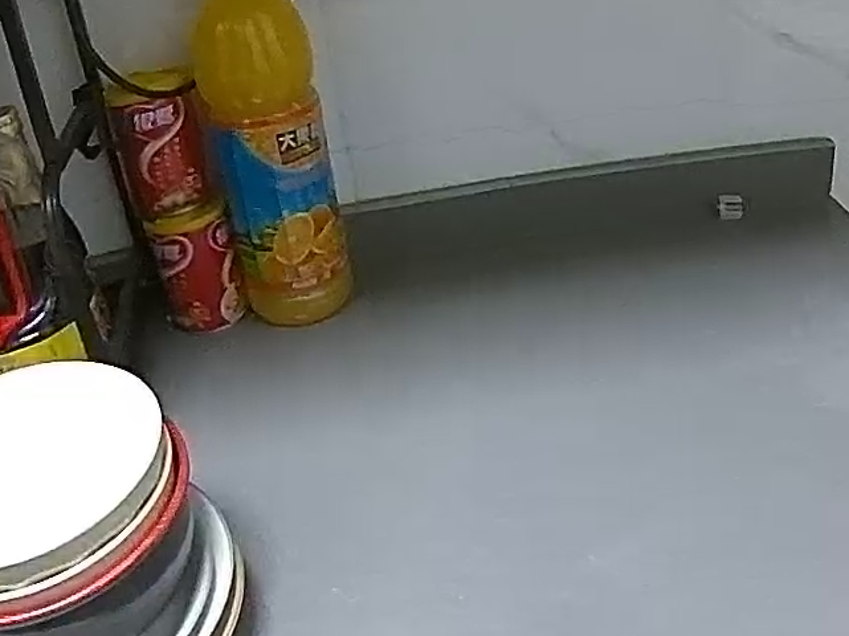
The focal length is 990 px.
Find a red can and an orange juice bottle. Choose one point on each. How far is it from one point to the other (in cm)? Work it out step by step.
Red can: at (194, 249), depth ≈ 68.1 cm
Orange juice bottle: at (253, 58), depth ≈ 58.9 cm
Gap in the image plane ≈ 12.1 cm
Depth gap = 68.1 - 58.9 = 9.2 cm
Distance = sqrt(gap in the image plane^2 + depth gap^2) = sqrt(12.1^2 + 9.2^2) = 15.2 cm
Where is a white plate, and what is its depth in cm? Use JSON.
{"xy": [25, 471], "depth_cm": 43.1}
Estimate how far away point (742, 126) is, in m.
0.753
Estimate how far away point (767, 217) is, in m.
0.764
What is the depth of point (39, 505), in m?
0.406
